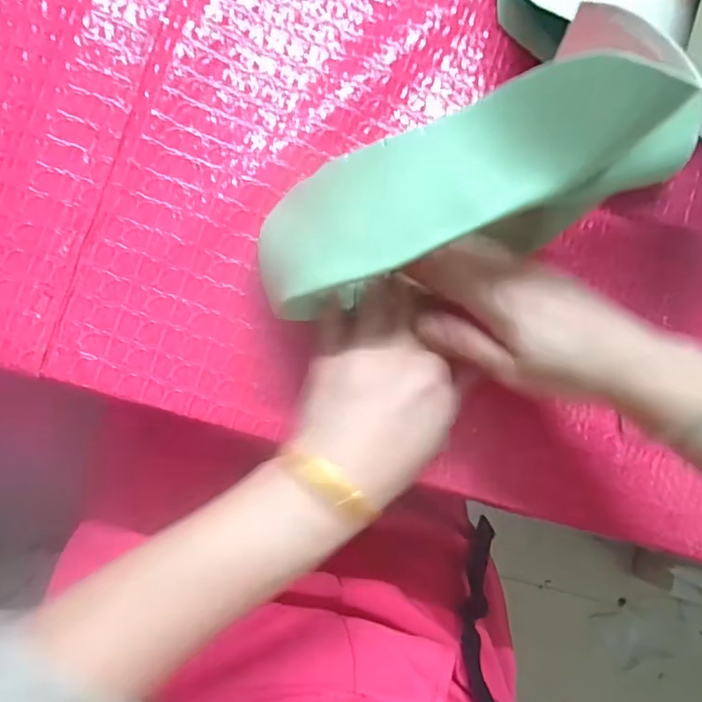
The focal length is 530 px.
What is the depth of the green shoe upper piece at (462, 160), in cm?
24.3
